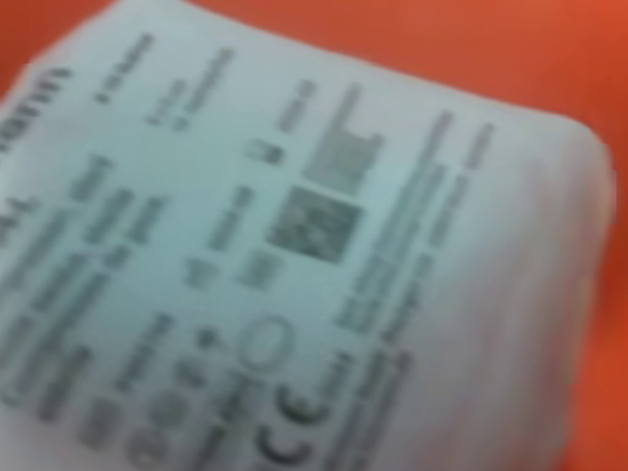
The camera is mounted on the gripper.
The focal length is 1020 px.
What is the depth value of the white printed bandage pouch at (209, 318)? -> 10.0 centimetres.
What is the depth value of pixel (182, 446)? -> 9.2 centimetres.
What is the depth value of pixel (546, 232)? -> 11.0 centimetres.
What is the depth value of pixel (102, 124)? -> 11.6 centimetres.
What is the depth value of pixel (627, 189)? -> 15.2 centimetres.
